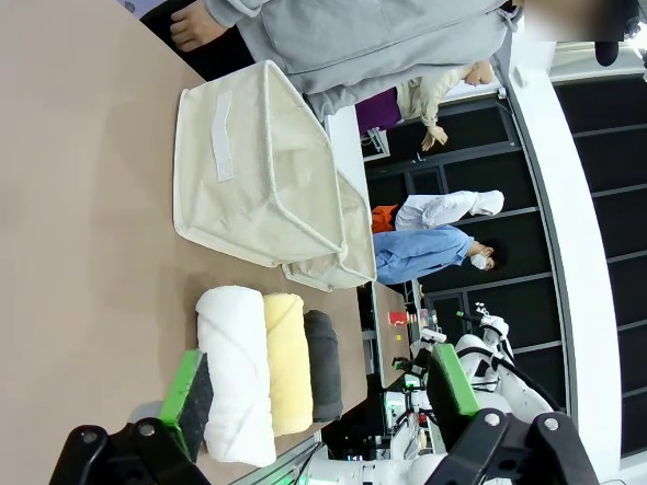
lens-to-spot at pixel (265, 455) distance:
16.2 inches.
lens-to-spot at pixel (465, 448) distance:
3.3 inches.
lens-to-spot at pixel (549, 239) distance:
143.0 inches.
lens-to-spot at pixel (166, 446) distance:
3.3 inches.
lens-to-spot at pixel (150, 348) distance:
14.9 inches.
lens-to-spot at pixel (536, 262) distance:
147.0 inches.
depth to the spot at pixel (622, 290):
121.1 inches.
distance the spot at pixel (166, 446) to the spot at pixel (265, 455):
15.0 inches.
